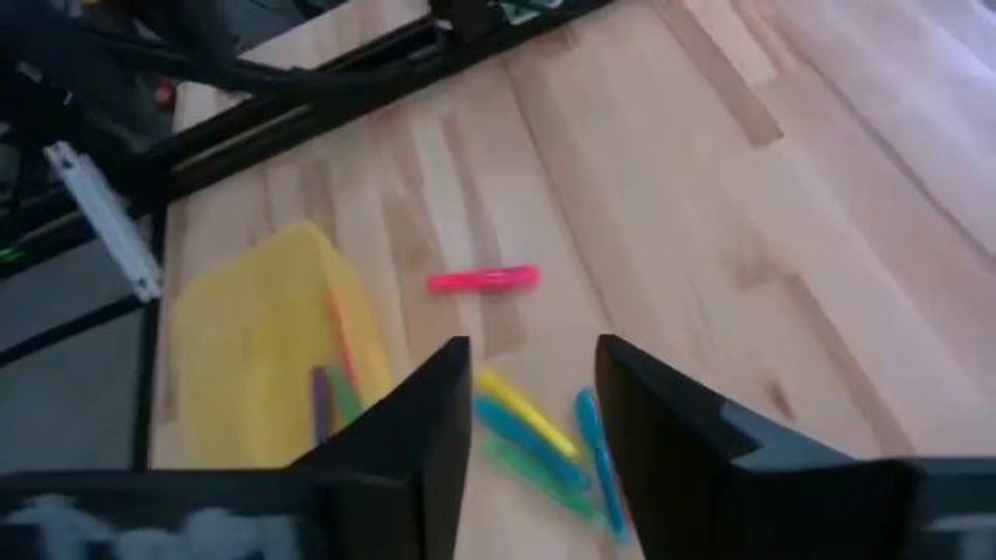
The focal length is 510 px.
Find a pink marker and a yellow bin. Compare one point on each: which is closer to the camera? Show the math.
Pink marker: pixel (520, 277), depth ≈ 36.3 cm
Yellow bin: pixel (254, 327), depth ≈ 42.0 cm
Comparison: 36.3 < 42.0
Closer to the camera: pink marker
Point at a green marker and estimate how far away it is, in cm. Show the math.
Pixel: (503, 453)
Opposite edges: (486, 444), (604, 518)
Size in pixels = √((604 - 486)² + (518 - 444)²) = 139 px
Physical size ≈ 8.3 cm
Distance = focal length × physical size / size in pixels = 510 × 8.3 / 139 = 30.5 cm
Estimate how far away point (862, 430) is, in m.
0.270
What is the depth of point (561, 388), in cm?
32.6
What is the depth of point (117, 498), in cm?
3.4
